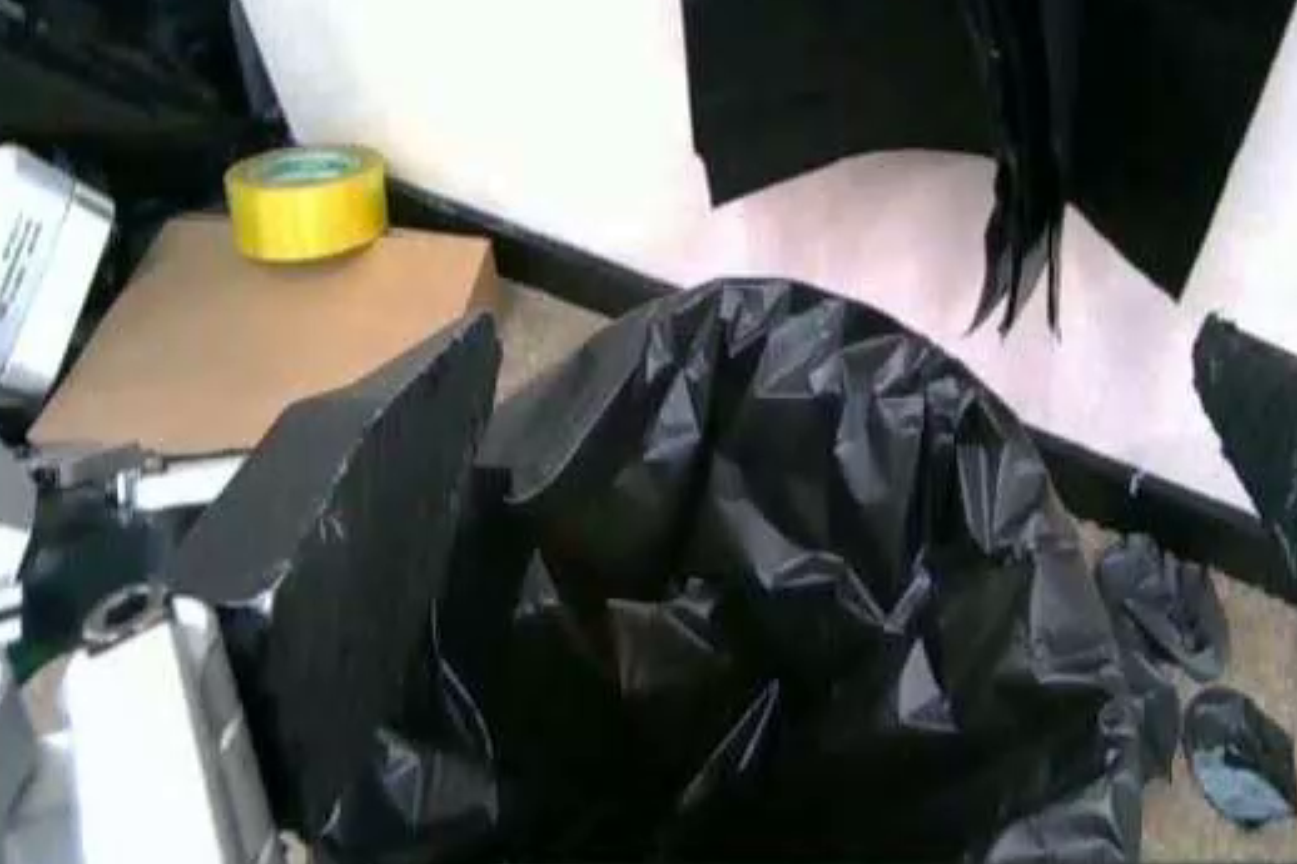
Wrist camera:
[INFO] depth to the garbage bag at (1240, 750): 50.7 centimetres
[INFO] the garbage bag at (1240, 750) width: 6.7 centimetres
